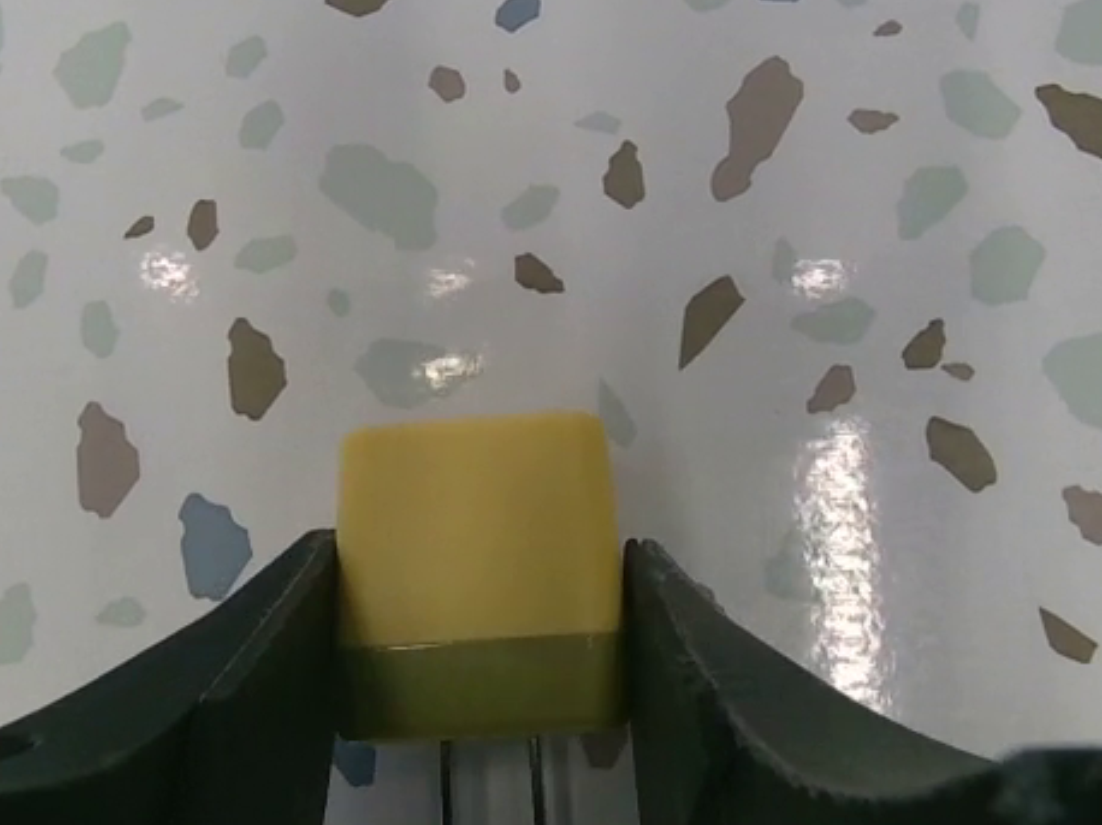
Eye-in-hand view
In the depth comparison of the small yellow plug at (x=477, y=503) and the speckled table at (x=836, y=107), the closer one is the small yellow plug.
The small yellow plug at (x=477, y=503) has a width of 4 cm.
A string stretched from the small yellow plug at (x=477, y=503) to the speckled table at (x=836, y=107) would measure 10 cm.
